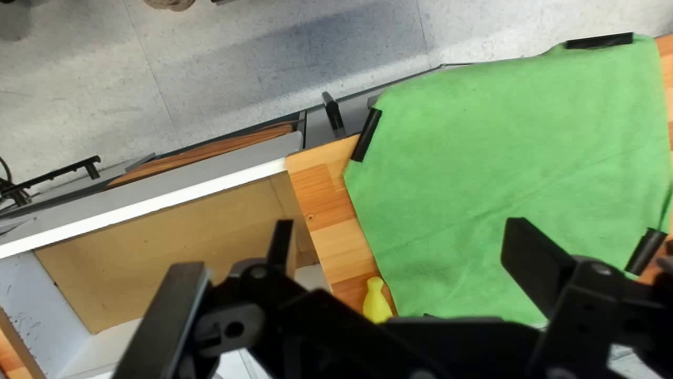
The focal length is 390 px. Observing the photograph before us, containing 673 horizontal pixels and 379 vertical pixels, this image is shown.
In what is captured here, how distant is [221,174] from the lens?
1.287 feet

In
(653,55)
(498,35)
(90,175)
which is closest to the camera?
(653,55)

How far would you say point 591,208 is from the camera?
0.356m

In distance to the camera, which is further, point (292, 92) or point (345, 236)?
point (292, 92)

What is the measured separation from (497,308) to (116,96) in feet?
2.981

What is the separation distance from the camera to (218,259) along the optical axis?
489 mm

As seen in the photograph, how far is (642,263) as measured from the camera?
0.357 meters

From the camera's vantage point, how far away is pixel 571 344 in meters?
0.076

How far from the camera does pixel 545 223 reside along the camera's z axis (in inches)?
14.13

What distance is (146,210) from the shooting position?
38.4 centimetres

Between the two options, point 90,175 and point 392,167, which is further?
point 90,175

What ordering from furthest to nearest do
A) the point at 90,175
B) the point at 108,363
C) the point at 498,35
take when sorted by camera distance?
the point at 498,35
the point at 90,175
the point at 108,363

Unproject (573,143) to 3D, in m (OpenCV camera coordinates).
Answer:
(0.211, -0.042, 0.344)

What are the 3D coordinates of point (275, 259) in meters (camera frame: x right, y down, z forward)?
(-0.019, 0.021, 0.120)

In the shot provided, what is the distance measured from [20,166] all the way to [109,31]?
406 millimetres

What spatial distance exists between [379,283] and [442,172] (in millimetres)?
126

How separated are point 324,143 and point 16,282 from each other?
1.304ft

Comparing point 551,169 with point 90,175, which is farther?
point 90,175

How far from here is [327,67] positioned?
881 mm

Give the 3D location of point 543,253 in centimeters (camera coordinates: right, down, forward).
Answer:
(6.8, 2.1, 12.7)

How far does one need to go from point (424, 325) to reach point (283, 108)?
0.860 metres

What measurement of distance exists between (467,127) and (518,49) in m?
0.661

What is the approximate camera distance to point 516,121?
33.4 cm
